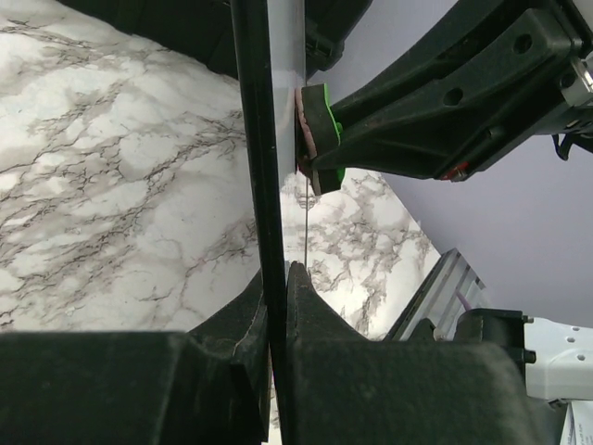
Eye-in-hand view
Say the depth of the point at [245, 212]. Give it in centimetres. About 42.4 cm.
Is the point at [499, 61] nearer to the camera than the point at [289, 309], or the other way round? The point at [289, 309].
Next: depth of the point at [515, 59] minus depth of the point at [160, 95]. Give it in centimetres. About -28.1 cm.
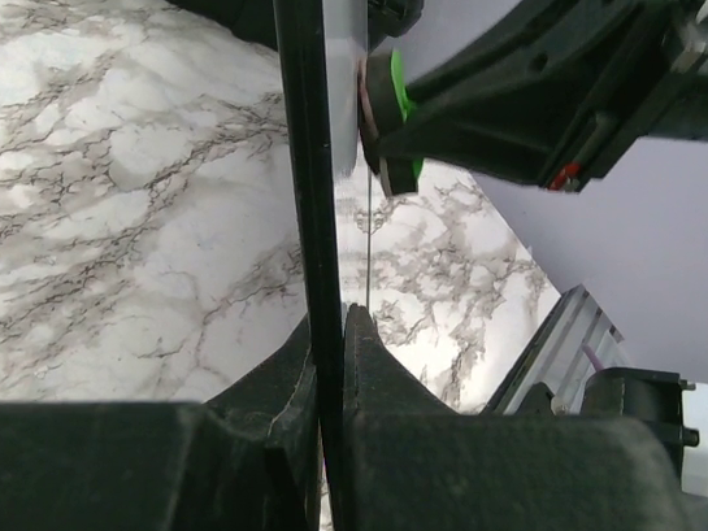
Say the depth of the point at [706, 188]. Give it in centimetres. About 54.5 cm.
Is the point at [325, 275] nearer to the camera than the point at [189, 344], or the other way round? The point at [325, 275].
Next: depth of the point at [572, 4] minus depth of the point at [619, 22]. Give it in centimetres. About 2.6 cm.
